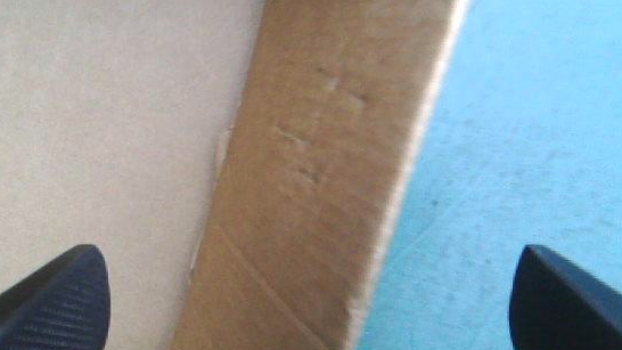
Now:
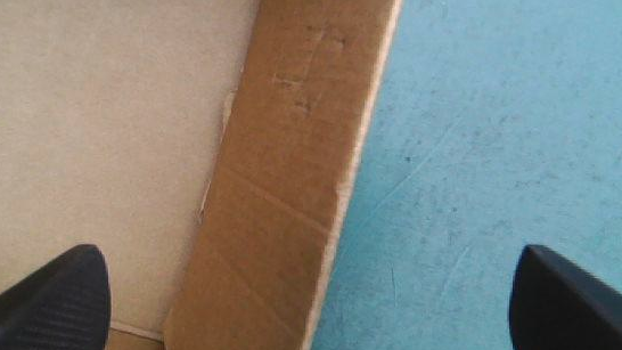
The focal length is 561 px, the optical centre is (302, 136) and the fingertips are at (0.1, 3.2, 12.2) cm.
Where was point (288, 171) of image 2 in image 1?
[288, 259]
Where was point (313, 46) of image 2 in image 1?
[324, 96]
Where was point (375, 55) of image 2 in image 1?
[407, 129]
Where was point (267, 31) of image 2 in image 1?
[268, 61]
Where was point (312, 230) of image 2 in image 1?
out of view
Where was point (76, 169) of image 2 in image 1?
[44, 216]
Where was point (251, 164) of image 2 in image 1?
[245, 233]
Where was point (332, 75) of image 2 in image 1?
[347, 144]
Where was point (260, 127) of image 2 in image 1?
[257, 187]
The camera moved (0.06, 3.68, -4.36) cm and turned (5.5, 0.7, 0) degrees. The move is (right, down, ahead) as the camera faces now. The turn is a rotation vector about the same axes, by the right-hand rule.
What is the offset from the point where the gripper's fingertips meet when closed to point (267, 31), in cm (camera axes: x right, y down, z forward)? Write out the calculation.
Same point in image 1: (268, 61)
Lens distortion: small
With the camera's turn undone = (268, 61) rotated by (-5.5, -0.7, 0) degrees = (261, 115)
Shift in y = 115 - 31 = 84 px
Pixels from centre = 115 - 136 = -21 px
Depth = (focal length × move down - pixels from centre × move ahead) / shift = (561 × 3.68 - (-21) × (-4.36)) / 84 = (2064.48 - 91.56) / 84 = 1972.92 / 84 = 23.5 cm
Right of the camera = (x - centre x) × depth / focal length = (267 - 302) × 23.5 / 561 = -1.5 cm
Down from the camera = (y - centre y) × depth / focal length = (31 - 136) × 23.5 / 561 = -4.4 cm
Offset = (right, down, depth) - fingertips = (-1.5, -4.4, 23.5) - (0.1, 3.2, 12.2) = (-1.6, -7.6, 11.3) cm
Between the fingers? no
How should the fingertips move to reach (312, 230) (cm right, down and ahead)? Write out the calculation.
Same point in image 1: out of view, so can't triangulate
Depth ≈ 15.7 cm
Right of the camera = (x - centre x) × depth / focal length = (312 - 302) × 15.7 / 561 = 0.3 cm
Down from the camera = (y - centre y) × depth / focal length = (230 - 136) × 15.7 / 561 = 2.6 cm
Offset = (right, down, depth) - fingertips = (0.3, 2.6, 15.7) - (0.1, 3.2, 12.2) = (0.2, -0.6, 3.5) cm
Between the fingers? no
